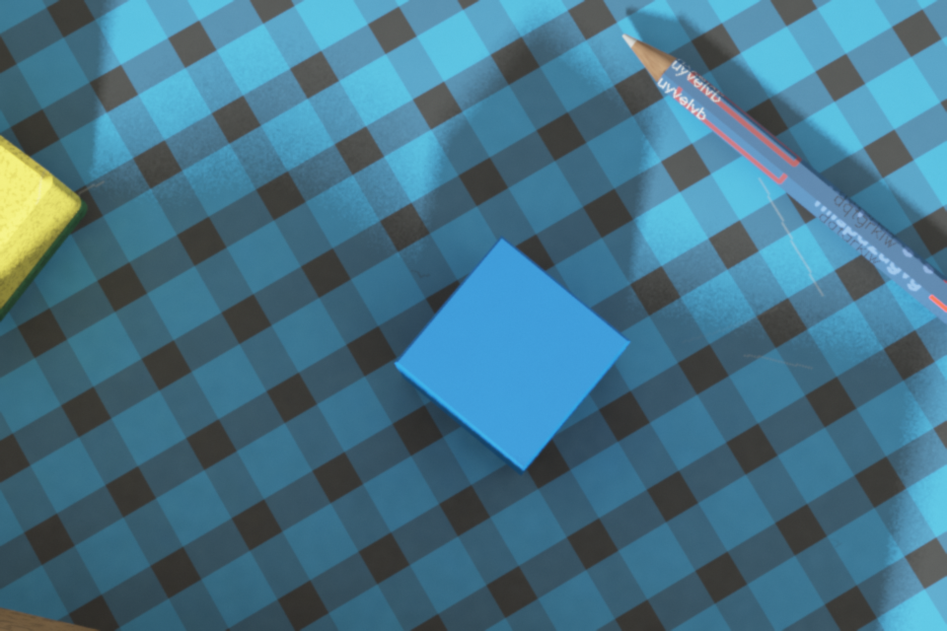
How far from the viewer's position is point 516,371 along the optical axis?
15.69 inches

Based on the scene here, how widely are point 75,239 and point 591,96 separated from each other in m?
0.14

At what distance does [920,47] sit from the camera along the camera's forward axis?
449 mm

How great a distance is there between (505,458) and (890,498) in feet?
0.34

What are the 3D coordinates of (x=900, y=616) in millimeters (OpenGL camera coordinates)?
(109, -77, -429)

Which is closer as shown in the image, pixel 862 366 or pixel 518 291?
pixel 518 291

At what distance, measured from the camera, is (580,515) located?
0.43m

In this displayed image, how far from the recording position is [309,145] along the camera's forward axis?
1.466ft

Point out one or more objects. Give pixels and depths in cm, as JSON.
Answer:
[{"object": "cube", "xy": [511, 355], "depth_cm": 39.9}]

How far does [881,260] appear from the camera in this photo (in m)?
0.43

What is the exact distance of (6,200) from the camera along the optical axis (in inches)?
16.00

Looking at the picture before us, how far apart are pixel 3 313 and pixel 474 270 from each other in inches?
5.05

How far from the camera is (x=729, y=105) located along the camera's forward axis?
17.24 inches

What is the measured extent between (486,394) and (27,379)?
127 millimetres

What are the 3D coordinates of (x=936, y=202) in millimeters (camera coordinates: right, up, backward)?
(122, 30, -443)

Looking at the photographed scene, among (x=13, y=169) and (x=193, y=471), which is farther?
(x=193, y=471)

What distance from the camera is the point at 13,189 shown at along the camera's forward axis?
407 millimetres

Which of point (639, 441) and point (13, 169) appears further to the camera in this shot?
point (639, 441)
